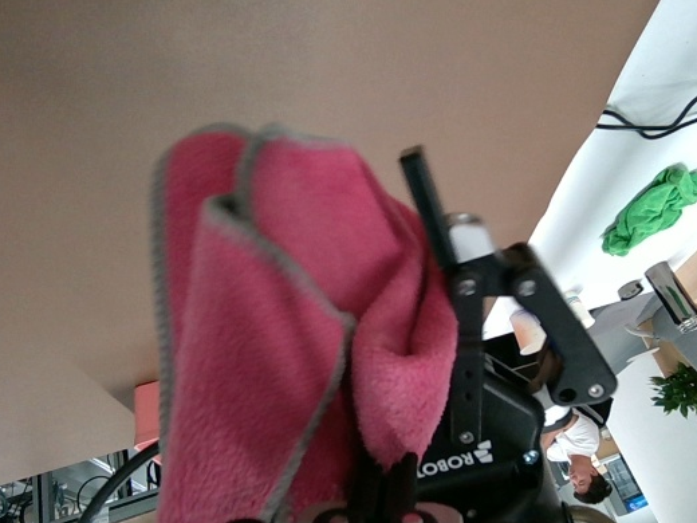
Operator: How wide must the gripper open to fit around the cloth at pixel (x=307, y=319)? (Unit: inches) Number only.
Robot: 3.5
